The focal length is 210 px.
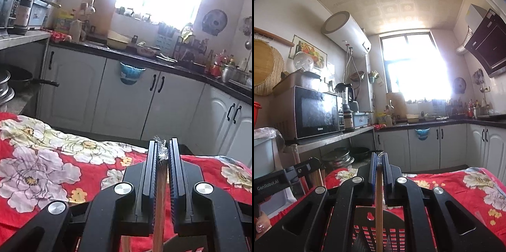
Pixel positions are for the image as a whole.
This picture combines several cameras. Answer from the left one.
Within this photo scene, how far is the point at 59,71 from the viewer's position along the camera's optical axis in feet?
4.516

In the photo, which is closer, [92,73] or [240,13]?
[92,73]

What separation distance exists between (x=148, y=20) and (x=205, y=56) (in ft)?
2.264

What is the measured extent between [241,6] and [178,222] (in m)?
2.572

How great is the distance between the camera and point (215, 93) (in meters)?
1.472

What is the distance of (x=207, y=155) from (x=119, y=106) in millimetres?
754

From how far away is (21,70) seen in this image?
119.8 cm

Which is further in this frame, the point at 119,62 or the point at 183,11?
the point at 183,11

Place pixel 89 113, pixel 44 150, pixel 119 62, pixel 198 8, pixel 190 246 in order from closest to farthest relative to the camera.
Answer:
pixel 190 246 < pixel 44 150 < pixel 119 62 < pixel 89 113 < pixel 198 8

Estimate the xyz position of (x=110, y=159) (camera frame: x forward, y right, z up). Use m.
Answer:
(0.469, -0.035, -0.074)

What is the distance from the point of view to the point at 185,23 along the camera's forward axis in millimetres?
1929

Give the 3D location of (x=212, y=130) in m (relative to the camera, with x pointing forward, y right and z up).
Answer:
(1.475, 0.634, -0.043)

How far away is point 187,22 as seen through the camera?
6.325ft

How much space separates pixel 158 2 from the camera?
1.826 meters

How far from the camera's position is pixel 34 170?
1.222ft

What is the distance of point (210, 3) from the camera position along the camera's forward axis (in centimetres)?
182.0

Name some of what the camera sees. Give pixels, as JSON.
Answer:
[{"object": "thin wooden chopstick", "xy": [157, 251]}]

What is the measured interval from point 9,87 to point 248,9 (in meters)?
2.338
